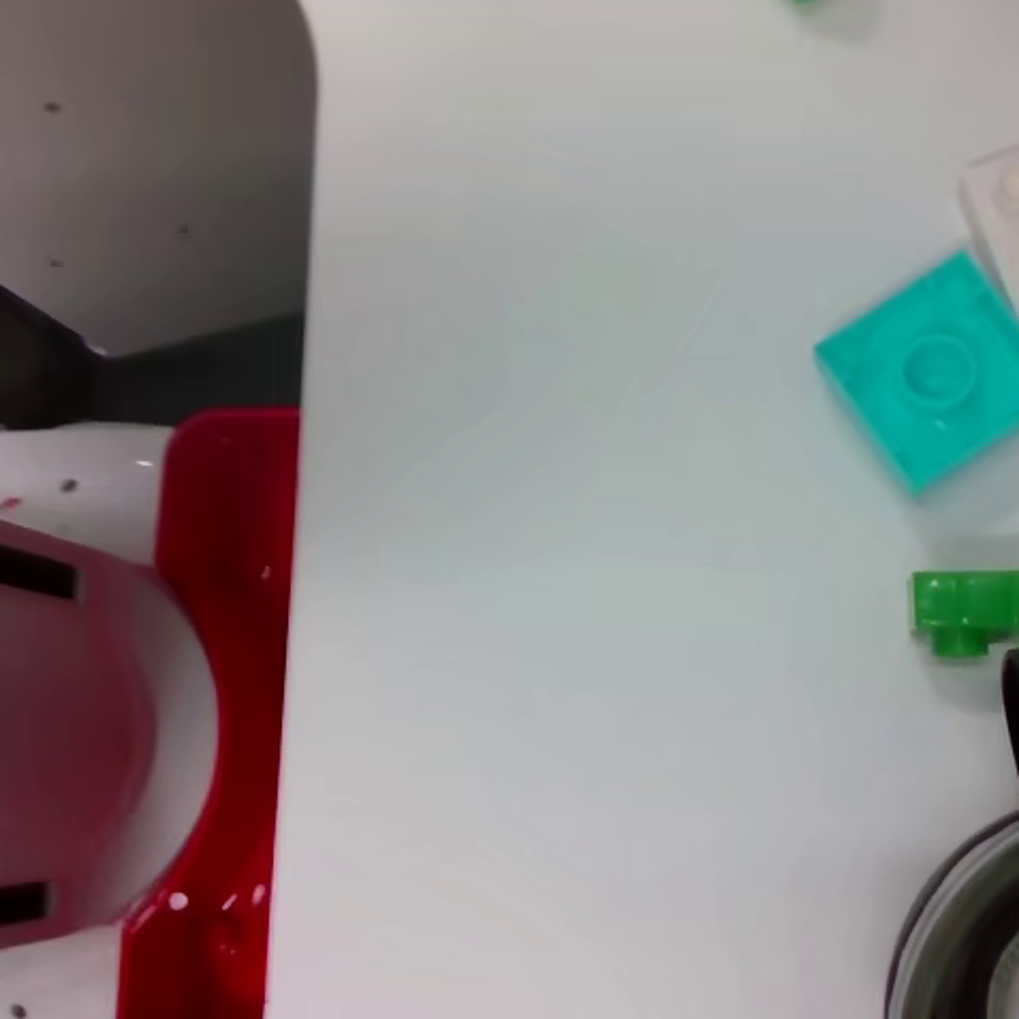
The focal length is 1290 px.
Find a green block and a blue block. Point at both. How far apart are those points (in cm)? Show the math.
Green block: pixel (966, 612), depth: about 21.6 cm
Blue block: pixel (936, 368), depth: about 23.2 cm
Difference across the image: about 4.2 cm
Depth difference = 23.2 - 21.6 = 1.6 cm
Total distance = sqrt(difference across the image^2 + depth difference^2) = sqrt(4.2^2 + 1.6^2) = 4.5 cm
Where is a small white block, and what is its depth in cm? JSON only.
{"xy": [1013, 191], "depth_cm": 24.1}
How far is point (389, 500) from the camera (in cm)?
25.2
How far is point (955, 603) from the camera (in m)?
0.217
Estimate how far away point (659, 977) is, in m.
0.225
